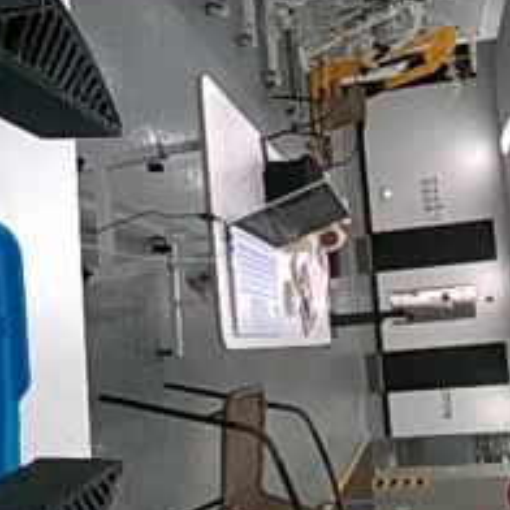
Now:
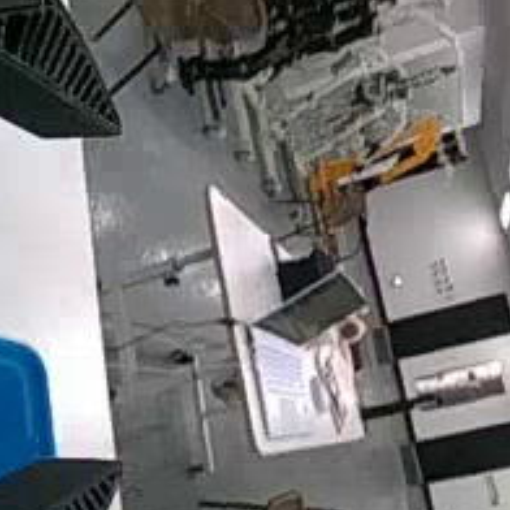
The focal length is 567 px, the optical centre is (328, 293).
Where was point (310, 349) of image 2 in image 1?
[288, 253]
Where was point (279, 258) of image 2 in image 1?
[268, 158]
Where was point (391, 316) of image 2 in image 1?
[376, 227]
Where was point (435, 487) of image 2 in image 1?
[394, 396]
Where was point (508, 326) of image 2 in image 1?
[489, 253]
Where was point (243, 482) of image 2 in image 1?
[208, 370]
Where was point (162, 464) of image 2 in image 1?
[133, 345]
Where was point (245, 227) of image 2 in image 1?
[236, 122]
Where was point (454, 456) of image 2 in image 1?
[416, 370]
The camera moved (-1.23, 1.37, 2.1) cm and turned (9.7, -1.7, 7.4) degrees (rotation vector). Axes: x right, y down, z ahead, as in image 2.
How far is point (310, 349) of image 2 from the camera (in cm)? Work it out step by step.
In image 1: (288, 253)
Lens distortion: small
Without the rotation = (288, 253) rotated by (-9.7, 1.7, -7.4) degrees = (306, 353)
Disparity in x = 306 - 310 = -4 px, too small to triangulate
Estimated depth: about 168.6 cm
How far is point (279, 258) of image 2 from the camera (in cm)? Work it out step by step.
In image 1: (268, 158)
Lens distortion: small
Without the rotation = (268, 158) rotated by (-9.7, 1.7, -7.4) degrees = (276, 264)
Disparity in y = 264 - 258 = 6 px, too small to triangulate
Estimated depth: about 164.6 cm
